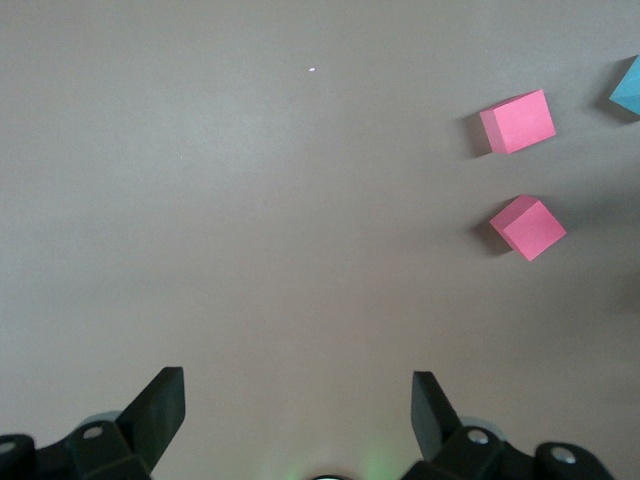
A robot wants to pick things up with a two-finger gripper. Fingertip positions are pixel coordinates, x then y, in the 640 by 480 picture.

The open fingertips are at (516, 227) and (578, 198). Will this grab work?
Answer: No

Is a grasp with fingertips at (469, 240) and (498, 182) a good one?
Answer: No

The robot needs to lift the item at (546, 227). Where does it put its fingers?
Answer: [[500, 245], [549, 207]]

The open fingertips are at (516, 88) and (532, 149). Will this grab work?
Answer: Yes

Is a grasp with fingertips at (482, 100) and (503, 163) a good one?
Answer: Yes

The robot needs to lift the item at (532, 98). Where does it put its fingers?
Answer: [[502, 94], [531, 150]]

